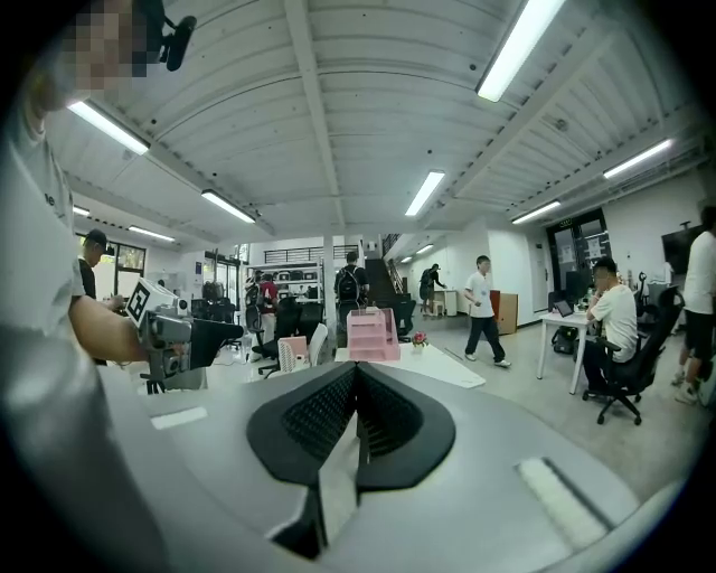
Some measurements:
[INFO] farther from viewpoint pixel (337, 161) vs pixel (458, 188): pixel (458, 188)
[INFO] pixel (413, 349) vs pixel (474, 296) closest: pixel (413, 349)
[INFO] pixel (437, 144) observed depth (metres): 1.64
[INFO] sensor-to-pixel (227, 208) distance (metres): 2.14
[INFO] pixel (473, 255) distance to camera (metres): 3.79
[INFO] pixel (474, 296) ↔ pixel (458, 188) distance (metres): 1.76
